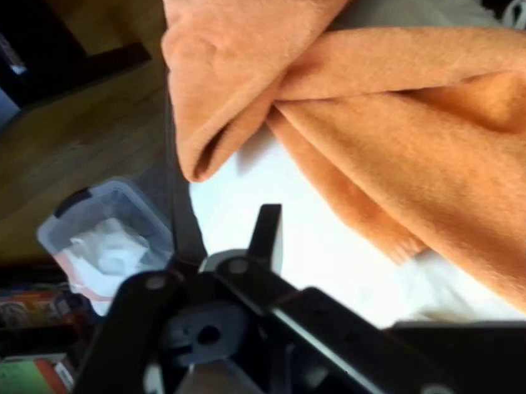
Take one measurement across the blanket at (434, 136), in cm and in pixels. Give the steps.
Actual size ~ 18.7 cm
Opposite edges: (386, 255), (480, 28)
Size in the image = sqrt((480 - 386)**2 + (255 - 28)**2) = 246 px
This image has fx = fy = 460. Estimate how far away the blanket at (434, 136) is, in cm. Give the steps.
Depth = focal length * actual size / size in the image = 460 * 18.7 / 246 = 35.0 cm
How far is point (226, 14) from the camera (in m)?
0.405
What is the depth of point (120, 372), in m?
0.081
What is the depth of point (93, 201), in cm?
113.0
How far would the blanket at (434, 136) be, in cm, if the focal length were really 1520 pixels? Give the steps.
Depth = focal length * actual size / size in the image = 1520 * 18.7 / 246 = 115.5 cm
